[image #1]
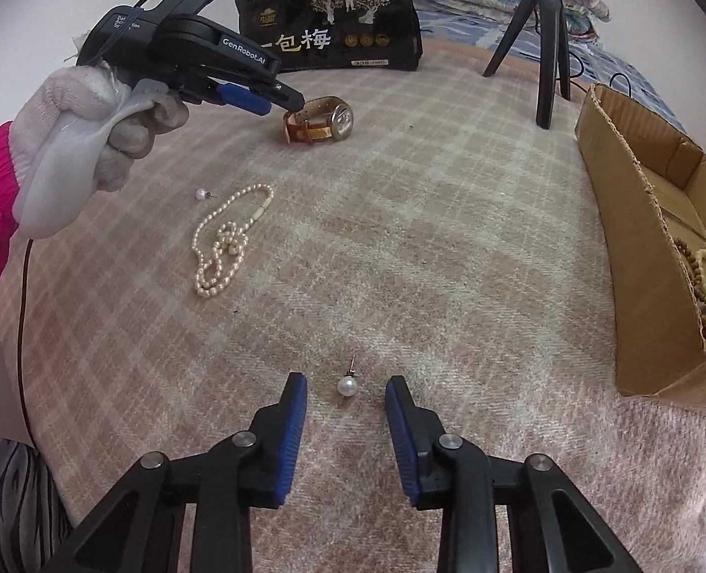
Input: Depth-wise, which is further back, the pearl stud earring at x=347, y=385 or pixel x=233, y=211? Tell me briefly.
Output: pixel x=233, y=211
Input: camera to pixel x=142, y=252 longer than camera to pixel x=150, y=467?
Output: yes
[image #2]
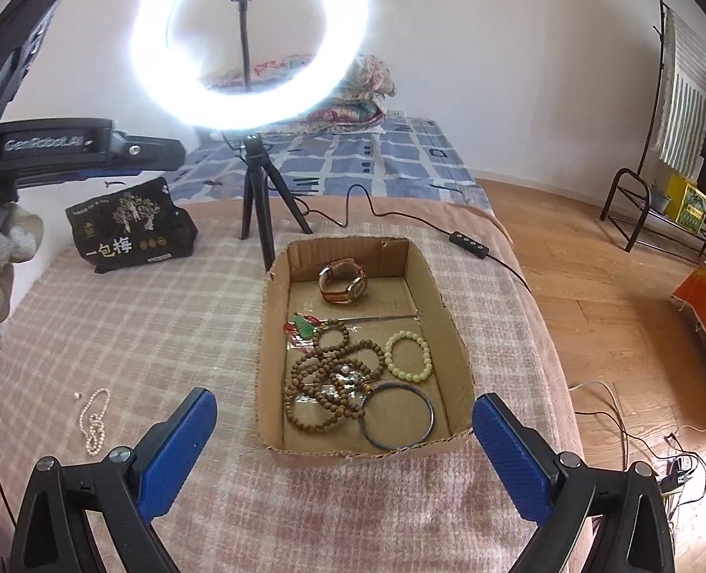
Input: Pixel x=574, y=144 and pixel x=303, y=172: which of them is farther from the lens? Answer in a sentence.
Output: I'd go with pixel x=574, y=144.
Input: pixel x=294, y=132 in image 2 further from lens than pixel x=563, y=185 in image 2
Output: no
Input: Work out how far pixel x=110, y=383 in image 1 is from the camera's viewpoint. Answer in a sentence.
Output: I'd say 138 mm.
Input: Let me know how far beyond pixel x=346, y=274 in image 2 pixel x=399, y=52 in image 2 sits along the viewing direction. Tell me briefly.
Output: 781 mm.
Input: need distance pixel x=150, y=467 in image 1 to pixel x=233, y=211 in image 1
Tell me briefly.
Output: Roughly 171 mm in a straight line.
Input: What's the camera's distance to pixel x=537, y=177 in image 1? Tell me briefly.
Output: Somewhere near 184 mm.
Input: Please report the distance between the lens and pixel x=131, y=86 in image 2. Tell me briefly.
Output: Close to 614 mm.
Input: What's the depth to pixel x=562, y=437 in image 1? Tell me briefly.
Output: Looks like 101 mm.
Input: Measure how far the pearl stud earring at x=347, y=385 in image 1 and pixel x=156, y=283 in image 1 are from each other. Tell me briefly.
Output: Roughly 142 mm.
